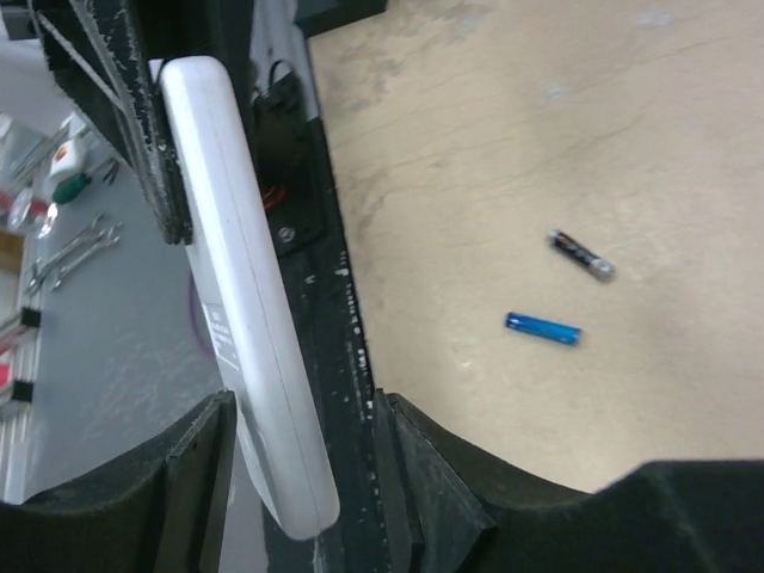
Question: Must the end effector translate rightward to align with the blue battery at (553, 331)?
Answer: Yes.

